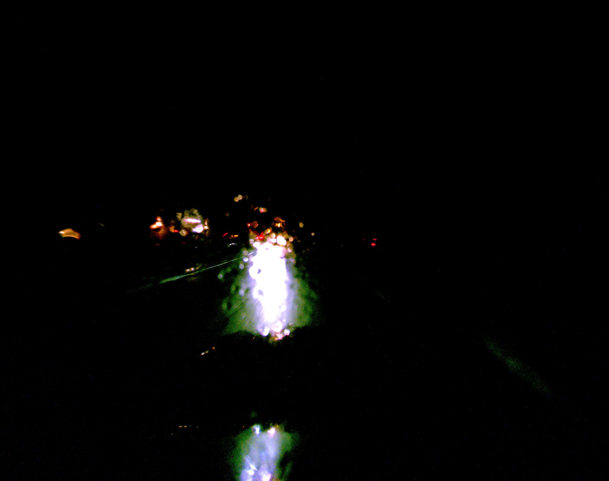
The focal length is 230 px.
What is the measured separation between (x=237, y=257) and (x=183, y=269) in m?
10.3

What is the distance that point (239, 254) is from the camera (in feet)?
76.7

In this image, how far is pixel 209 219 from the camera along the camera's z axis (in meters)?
38.4

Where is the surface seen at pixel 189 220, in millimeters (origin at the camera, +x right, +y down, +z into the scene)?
(-17479, -2685, 33431)

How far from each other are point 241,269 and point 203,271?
1984 millimetres

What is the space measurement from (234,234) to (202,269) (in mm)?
44811

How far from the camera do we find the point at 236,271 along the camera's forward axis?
11865 millimetres

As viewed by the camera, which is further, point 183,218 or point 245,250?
point 183,218

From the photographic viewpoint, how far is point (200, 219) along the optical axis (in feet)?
118

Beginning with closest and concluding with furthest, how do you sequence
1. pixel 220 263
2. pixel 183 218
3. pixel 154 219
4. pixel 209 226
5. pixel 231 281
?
pixel 231 281
pixel 220 263
pixel 154 219
pixel 183 218
pixel 209 226

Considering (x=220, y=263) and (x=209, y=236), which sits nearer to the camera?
(x=220, y=263)

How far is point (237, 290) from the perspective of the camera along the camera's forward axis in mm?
7020

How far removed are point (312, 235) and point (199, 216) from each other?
20.4 metres

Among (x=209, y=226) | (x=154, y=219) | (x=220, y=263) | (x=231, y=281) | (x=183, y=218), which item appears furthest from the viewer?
(x=209, y=226)

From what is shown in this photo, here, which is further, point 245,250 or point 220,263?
point 245,250

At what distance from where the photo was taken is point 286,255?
24.1 metres

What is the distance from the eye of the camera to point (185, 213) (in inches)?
1293

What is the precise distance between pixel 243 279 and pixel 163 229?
25837mm

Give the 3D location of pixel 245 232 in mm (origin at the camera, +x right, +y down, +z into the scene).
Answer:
(-7922, -831, 28385)

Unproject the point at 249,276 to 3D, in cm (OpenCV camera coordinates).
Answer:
(-260, 163, 1004)

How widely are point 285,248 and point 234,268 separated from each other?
38.9 feet

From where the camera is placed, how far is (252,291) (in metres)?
6.96

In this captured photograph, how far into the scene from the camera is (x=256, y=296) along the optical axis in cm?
643
